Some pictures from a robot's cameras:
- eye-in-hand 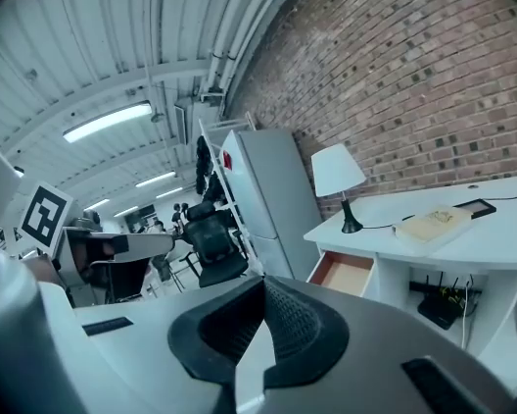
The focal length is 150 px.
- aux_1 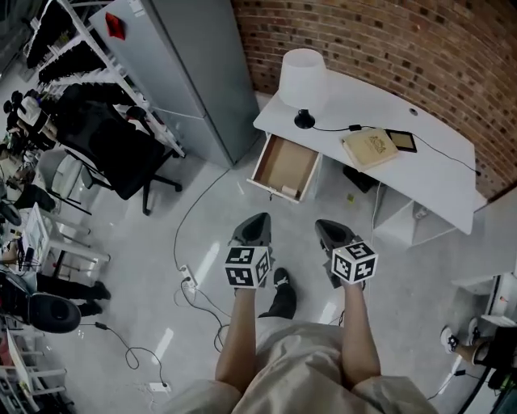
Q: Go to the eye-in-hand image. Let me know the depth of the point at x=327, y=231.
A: 70.1 centimetres
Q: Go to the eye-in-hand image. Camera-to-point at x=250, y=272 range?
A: 197.6 centimetres
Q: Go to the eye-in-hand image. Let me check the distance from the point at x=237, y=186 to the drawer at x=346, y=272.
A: 105.6 centimetres
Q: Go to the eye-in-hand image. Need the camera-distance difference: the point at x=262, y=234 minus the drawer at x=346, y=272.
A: 58.4 centimetres
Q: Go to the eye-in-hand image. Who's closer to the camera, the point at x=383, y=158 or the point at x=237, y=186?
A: The point at x=383, y=158
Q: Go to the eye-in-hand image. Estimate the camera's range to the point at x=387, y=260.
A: 48.9 centimetres
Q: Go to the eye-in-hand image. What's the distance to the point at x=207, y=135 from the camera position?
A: 144.6 centimetres
